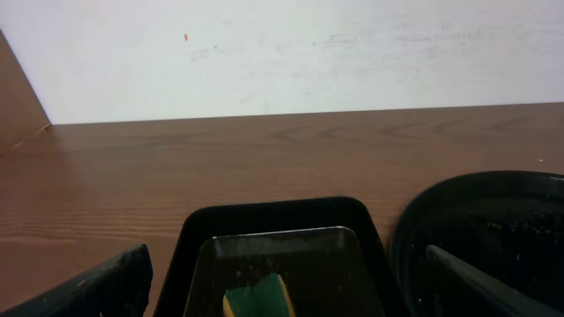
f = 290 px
Q: closest to cam between pixel <99, 124> and pixel <479, 278>?
A: pixel <479, 278>
Q: depth of pixel <442, 47>
(Unit: inches) A rough figure will do.
A: 21
Q: Is it more than 15 inches from the camera to pixel <331, 270>?
A: No.
Q: Is pixel <385, 28> further away from the camera than pixel <508, 187>?
A: Yes.
Q: Pixel <381, 124>: more than 10 inches from the lens or not?
A: Yes.
